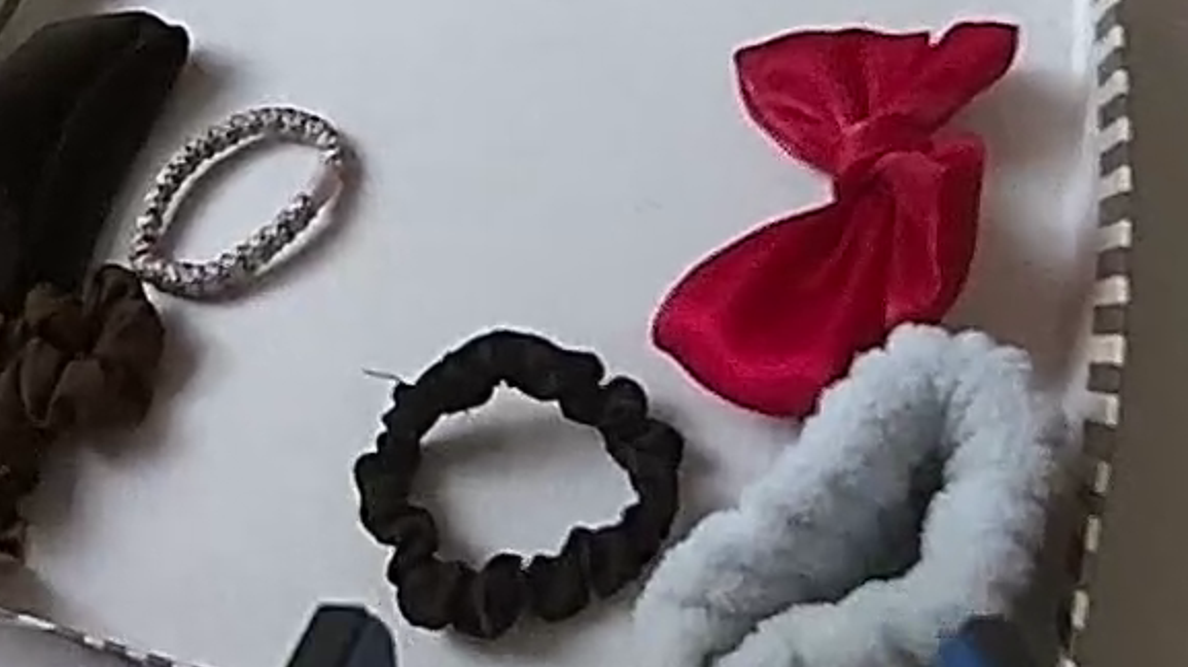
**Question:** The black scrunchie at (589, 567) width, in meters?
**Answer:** 0.058m

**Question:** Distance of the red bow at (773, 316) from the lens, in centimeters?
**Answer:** 24.6cm

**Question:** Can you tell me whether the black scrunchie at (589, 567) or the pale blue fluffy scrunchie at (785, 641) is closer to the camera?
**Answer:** The pale blue fluffy scrunchie

